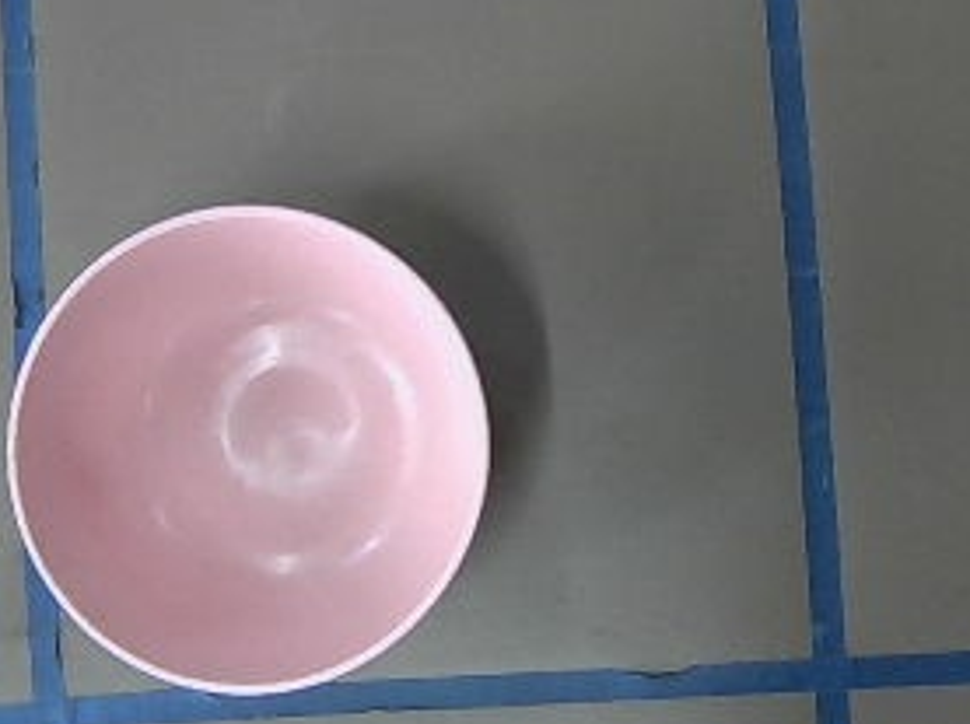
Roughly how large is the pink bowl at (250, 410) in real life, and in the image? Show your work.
Actual size ≈ 13.4 cm
Opposite edges: (248, 208), (248, 690)
Size in pixels = 690 − 208 = 482 px
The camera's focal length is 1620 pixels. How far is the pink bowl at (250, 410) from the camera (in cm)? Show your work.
Distance from the camera = focal length × actual size / size in pixels = 1620 × 13.4 / 482 = 45.0 cm
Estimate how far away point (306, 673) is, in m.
0.444
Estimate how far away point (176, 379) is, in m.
0.492
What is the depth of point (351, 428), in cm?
49.4
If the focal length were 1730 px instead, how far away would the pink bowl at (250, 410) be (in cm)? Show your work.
Distance from the camera = focal length × actual size / size in pixels = 1730 × 13.4 / 482 = 48.1 cm
